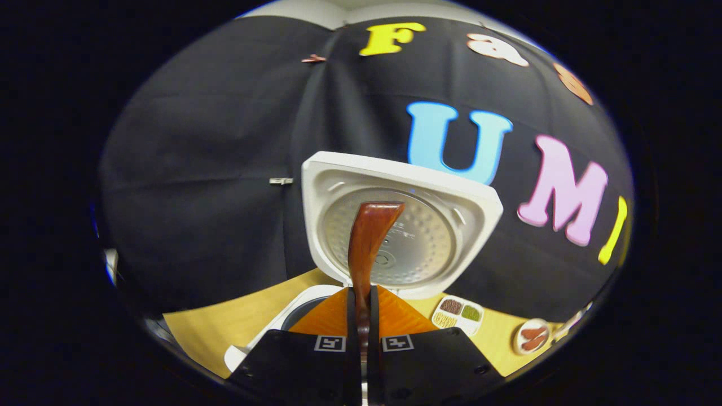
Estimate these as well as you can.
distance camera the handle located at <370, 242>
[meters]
About 0.106 m from the camera.
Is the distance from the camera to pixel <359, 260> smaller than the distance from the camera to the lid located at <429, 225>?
yes
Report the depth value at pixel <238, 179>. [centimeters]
Around 71.8 cm.
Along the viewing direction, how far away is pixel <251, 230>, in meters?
Pixel <251, 230> sits about 0.833 m away.
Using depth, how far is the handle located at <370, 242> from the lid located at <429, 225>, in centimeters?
Somewhere around 11.8 cm.
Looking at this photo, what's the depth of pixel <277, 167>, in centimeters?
Looks like 68.0 cm.
